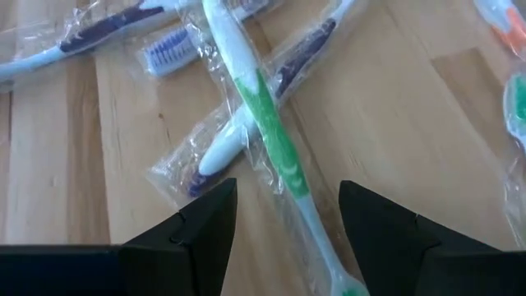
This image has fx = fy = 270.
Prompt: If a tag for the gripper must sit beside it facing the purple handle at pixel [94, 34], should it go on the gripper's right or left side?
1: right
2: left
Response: 2

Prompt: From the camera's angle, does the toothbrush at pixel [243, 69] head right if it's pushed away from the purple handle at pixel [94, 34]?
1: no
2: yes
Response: 2

